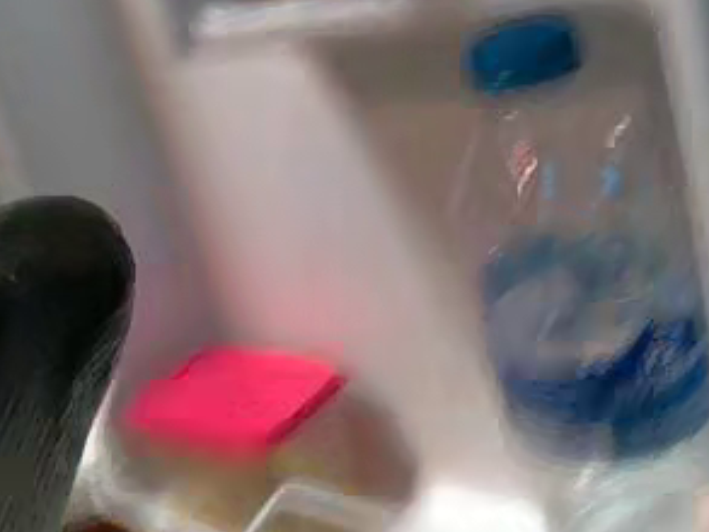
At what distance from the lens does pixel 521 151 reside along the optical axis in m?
0.256

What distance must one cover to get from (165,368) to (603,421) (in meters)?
0.252

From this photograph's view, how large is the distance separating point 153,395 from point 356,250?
0.134 metres

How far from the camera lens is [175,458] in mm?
422

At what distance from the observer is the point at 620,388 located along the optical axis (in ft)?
0.851

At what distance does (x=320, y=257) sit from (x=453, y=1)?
0.517 feet

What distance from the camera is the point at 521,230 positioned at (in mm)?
264

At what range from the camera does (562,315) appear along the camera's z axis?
26.4cm

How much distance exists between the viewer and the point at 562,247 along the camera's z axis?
0.848 feet

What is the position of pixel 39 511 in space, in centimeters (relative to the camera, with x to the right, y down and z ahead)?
(-2.6, 2.0, 8.4)

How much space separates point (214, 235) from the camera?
0.433 meters

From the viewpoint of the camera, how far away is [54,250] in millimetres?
85

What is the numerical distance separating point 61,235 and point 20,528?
0.96 inches

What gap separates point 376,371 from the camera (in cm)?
39.3

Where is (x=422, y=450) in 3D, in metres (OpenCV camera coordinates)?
(0.027, 0.071, 0.395)

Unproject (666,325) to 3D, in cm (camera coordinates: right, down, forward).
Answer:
(7.8, 1.4, 24.9)
